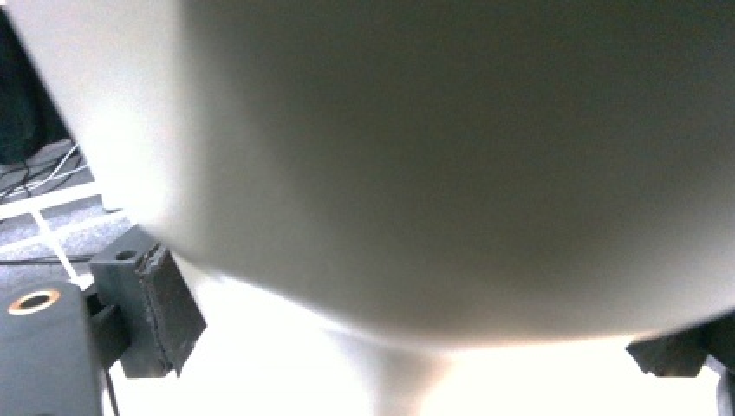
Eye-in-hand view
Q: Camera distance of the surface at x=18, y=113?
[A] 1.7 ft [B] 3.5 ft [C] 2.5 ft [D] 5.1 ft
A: D
